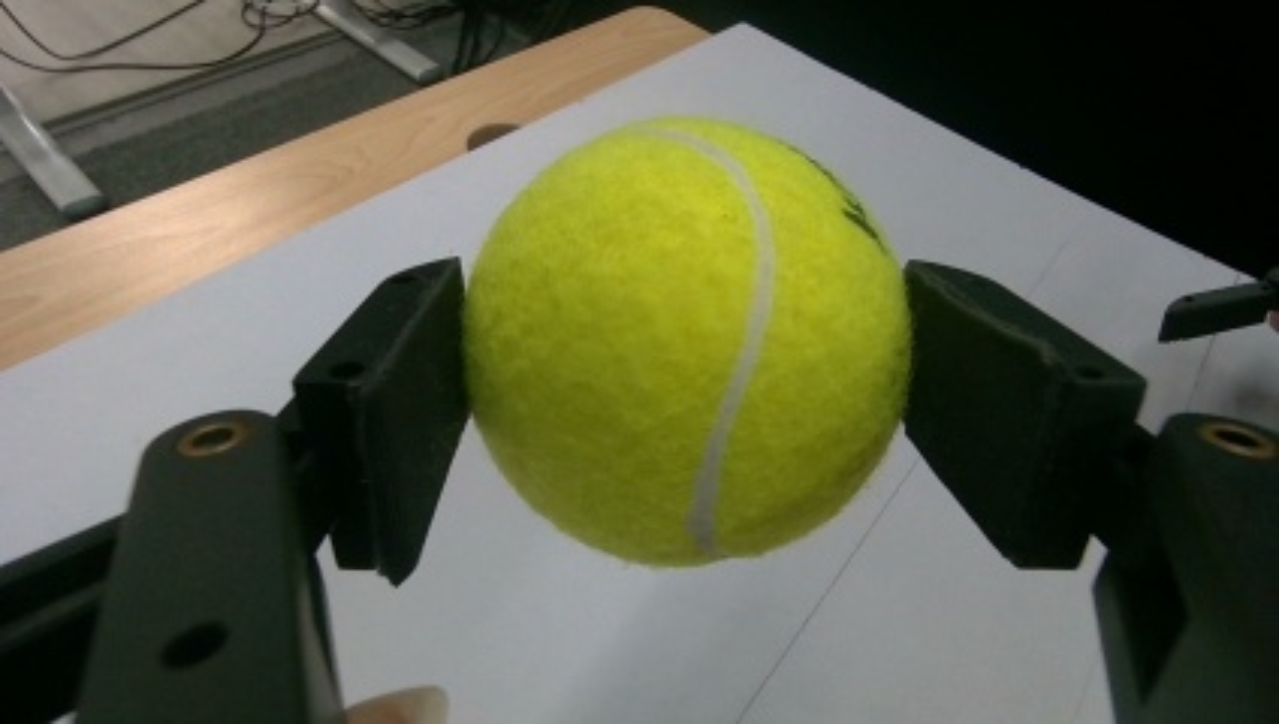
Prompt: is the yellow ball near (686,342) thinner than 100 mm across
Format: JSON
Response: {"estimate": true}

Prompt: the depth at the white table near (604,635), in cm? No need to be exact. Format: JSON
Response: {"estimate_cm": 23}

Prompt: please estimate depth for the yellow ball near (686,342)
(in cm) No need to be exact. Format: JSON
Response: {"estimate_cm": 7}

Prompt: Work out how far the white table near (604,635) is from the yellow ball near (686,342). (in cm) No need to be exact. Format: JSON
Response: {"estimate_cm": 19}

